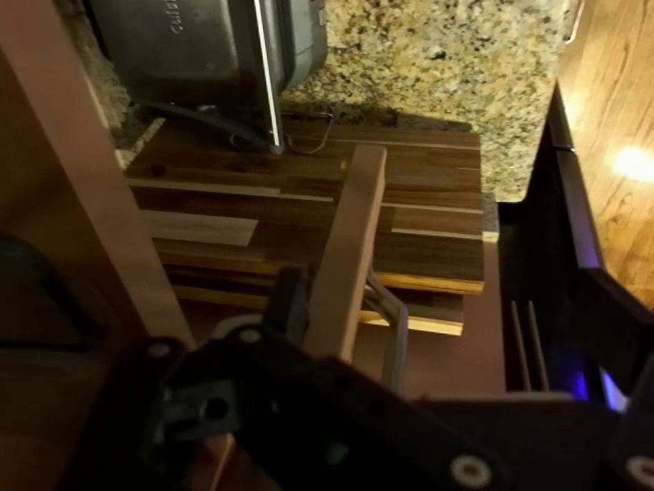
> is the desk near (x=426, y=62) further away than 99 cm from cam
nope
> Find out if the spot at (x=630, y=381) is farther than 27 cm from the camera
nope
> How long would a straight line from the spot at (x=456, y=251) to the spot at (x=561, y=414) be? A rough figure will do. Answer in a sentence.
The actual distance between the spot at (x=456, y=251) and the spot at (x=561, y=414) is close to 48 cm.
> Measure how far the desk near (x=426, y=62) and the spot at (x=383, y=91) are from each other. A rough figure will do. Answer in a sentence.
The distance separating the desk near (x=426, y=62) and the spot at (x=383, y=91) is roughly 8 cm.
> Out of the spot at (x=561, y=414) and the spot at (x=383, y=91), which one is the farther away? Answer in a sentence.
Given the spot at (x=561, y=414) and the spot at (x=383, y=91), the farther one from the lens is the spot at (x=383, y=91).
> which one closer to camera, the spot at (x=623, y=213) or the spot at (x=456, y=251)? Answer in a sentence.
Comparing the spot at (x=623, y=213) with the spot at (x=456, y=251), the nearer to the camera is the spot at (x=456, y=251).
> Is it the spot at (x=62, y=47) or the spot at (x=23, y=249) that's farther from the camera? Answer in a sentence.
Of the pair the spot at (x=62, y=47) and the spot at (x=23, y=249), the one farther out is the spot at (x=23, y=249).
